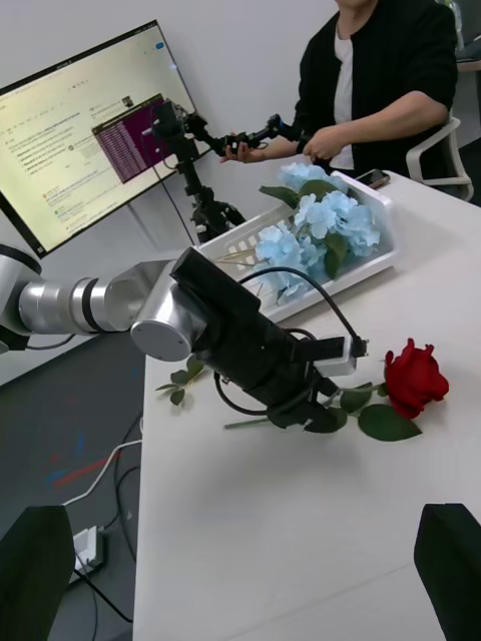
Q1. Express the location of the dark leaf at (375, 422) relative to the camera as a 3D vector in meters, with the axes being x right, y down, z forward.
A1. 0.175, 0.126, 0.493

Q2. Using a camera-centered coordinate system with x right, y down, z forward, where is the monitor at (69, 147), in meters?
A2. -0.763, -0.804, 1.800

